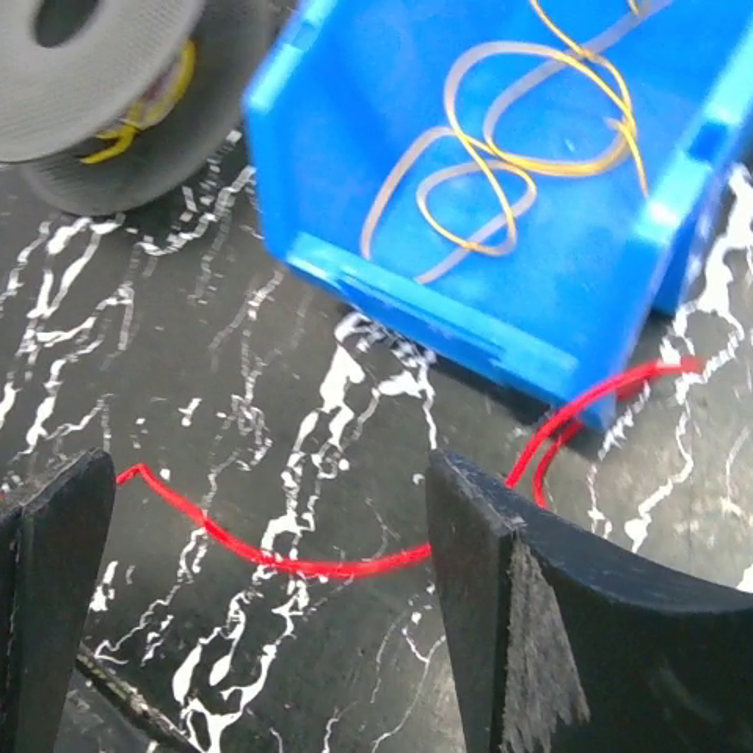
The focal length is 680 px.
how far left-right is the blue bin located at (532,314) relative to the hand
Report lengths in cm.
Right 10.9cm.
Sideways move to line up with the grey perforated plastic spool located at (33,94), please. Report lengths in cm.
Left 13.6cm.
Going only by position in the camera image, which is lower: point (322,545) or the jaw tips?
Point (322,545).
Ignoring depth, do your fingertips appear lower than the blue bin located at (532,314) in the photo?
Yes.
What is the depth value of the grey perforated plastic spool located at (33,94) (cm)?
Around 37.2cm.
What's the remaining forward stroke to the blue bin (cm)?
Around 12.6cm.
